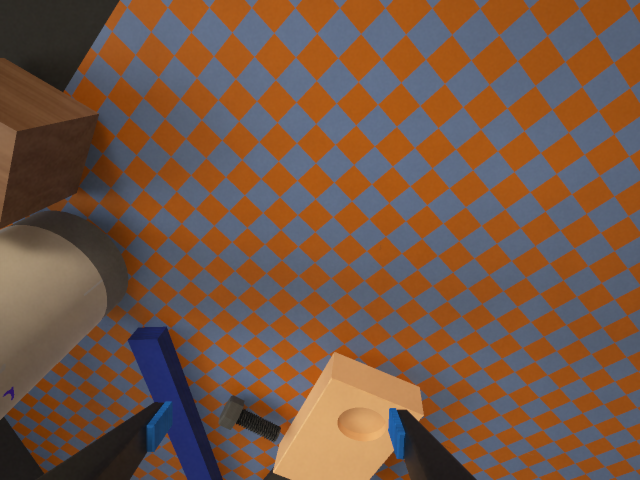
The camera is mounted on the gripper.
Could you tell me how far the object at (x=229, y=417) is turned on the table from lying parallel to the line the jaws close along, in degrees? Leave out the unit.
28

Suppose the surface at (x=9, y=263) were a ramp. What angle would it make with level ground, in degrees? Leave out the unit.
90

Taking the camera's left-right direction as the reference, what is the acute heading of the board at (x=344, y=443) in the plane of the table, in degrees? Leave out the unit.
67

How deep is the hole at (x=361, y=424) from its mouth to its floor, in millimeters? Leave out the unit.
4

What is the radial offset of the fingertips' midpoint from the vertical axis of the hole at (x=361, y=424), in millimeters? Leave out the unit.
48

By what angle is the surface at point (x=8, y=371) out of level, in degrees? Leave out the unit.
90

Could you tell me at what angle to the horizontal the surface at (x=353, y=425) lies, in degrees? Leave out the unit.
1

